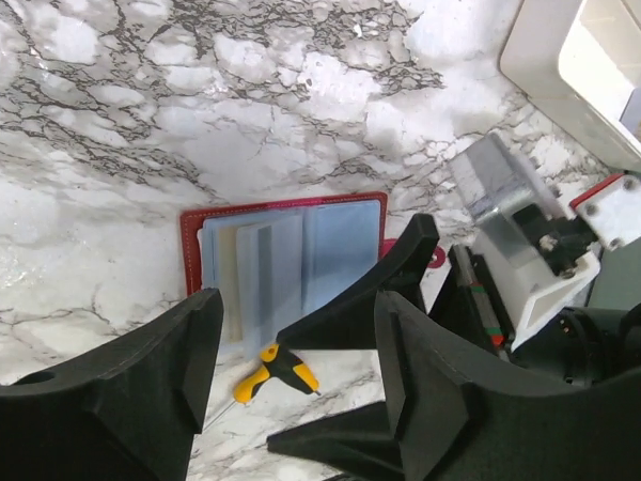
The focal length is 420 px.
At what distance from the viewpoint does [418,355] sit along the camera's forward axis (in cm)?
9.6

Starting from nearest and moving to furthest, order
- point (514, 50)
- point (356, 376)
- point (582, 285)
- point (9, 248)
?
point (582, 285) < point (9, 248) < point (514, 50) < point (356, 376)

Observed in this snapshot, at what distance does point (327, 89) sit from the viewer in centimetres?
28.4

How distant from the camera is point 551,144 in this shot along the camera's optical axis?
430 millimetres

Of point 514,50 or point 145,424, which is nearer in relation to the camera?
point 145,424

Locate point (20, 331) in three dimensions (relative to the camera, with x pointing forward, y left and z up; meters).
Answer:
(0.233, 0.170, -0.052)

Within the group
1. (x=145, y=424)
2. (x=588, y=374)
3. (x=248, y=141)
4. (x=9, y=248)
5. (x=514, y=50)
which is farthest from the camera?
(x=514, y=50)

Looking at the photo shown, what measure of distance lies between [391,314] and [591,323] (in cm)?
14.1

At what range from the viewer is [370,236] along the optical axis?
1.087 ft

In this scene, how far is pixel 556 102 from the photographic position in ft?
1.19

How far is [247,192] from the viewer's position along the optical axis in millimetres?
277

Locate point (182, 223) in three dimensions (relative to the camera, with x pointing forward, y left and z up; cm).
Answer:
(26.0, 8.6, 1.0)

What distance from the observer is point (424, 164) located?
349mm

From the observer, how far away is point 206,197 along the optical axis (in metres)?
0.26

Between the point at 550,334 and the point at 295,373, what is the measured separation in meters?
0.19

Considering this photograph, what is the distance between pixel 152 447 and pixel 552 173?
0.47 metres

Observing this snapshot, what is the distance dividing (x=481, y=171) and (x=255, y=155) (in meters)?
0.16

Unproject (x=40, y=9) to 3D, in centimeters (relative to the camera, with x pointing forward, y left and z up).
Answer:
(19.7, 13.3, 11.0)

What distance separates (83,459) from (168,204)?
0.675ft

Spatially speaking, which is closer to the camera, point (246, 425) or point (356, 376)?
point (246, 425)

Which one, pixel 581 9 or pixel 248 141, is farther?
pixel 581 9

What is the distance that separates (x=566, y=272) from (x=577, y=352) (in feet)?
0.23

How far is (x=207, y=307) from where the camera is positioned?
132mm
